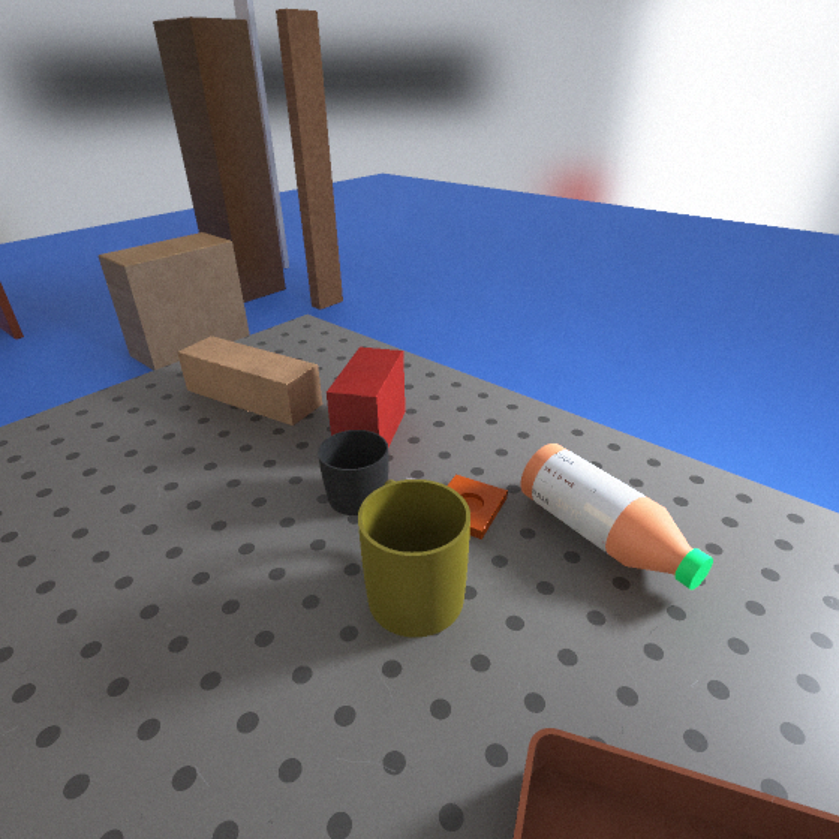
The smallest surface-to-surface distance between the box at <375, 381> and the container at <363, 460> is 2 cm.
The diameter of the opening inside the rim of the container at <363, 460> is 6 cm.
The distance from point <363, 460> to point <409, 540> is 13 cm.
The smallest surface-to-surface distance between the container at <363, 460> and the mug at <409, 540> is 3 cm.
